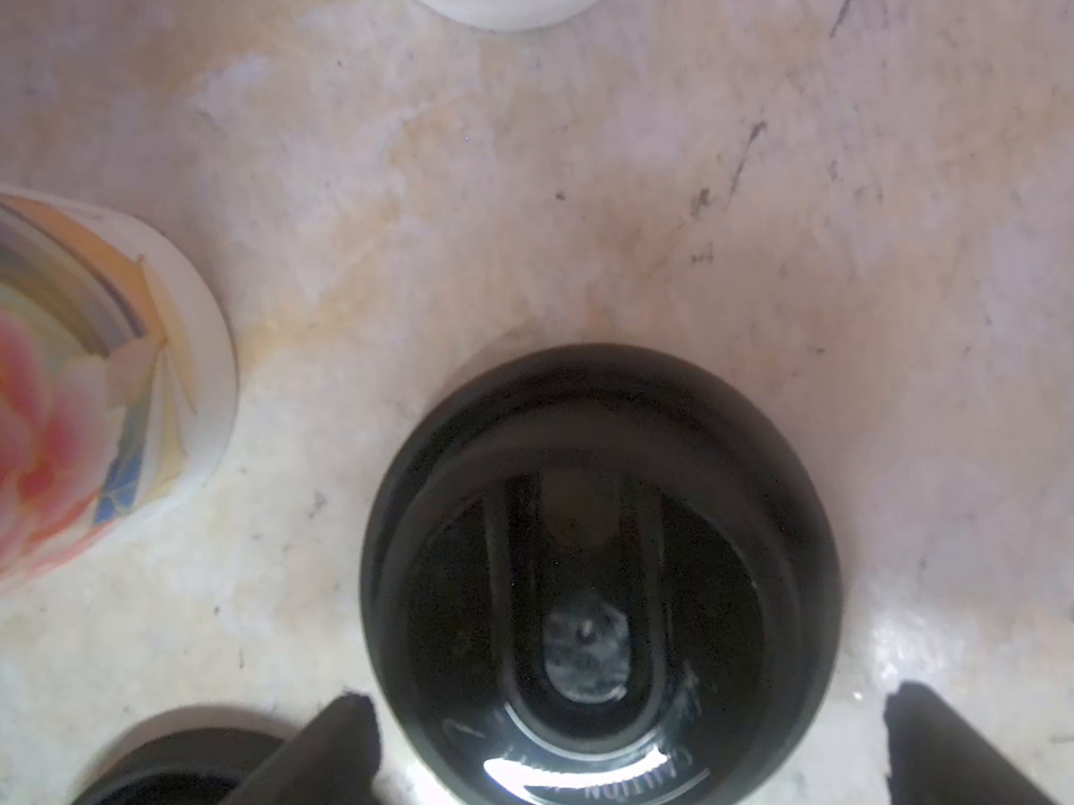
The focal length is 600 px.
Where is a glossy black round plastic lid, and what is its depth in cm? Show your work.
Position in the image: (604, 572)
Opposite edges: (393, 706), (809, 481)
Apparent span = √((809 - 393)² + (706 - 481)²) = 473 px
True span ≈ 8.4 cm
Distance = focal length × true span / apparent span = 600 × 8.4 / 473 = 10.7 cm
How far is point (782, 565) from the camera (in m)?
0.100
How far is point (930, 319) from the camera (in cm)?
10.9
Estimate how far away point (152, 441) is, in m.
0.101
